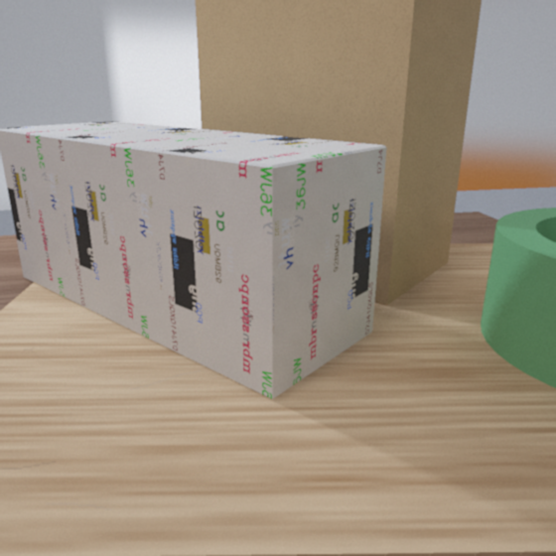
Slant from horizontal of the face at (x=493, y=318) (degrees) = 90
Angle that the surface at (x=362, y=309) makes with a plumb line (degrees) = 0
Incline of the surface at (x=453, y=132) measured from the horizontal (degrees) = 90
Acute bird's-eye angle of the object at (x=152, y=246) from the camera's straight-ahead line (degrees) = 50
